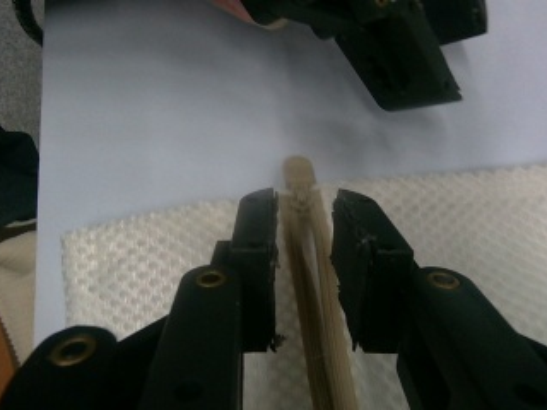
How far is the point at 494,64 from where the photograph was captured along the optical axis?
0.521ft

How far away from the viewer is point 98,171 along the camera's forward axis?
0.451ft

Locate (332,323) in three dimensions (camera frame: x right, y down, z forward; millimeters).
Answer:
(17, 35, 110)

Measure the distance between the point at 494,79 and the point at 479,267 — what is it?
8.2 centimetres

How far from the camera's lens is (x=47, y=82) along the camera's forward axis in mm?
148

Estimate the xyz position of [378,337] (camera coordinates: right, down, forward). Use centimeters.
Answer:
(2.1, 2.6, 7.4)

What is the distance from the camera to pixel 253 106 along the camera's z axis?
0.15 m

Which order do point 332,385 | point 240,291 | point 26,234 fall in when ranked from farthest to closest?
point 26,234 > point 332,385 > point 240,291

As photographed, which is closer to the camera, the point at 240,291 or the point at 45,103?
the point at 240,291

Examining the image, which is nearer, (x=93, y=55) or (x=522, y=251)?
(x=522, y=251)

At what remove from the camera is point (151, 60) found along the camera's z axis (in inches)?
6.02

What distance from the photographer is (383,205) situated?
13.5 centimetres

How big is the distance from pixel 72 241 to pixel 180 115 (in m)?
0.06

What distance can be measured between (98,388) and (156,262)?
0.08 m

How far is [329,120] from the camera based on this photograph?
5.82 inches

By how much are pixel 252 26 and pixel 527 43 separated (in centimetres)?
12.0

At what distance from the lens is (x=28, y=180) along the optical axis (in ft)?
0.97

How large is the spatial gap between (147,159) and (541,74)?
0.17 m

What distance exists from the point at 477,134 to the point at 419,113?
24mm

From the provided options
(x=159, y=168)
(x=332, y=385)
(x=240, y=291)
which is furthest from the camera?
(x=159, y=168)

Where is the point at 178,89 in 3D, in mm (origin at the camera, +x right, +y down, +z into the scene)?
(-38, -47, 149)

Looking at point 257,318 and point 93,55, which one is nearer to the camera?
point 257,318

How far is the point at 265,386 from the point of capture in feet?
0.38
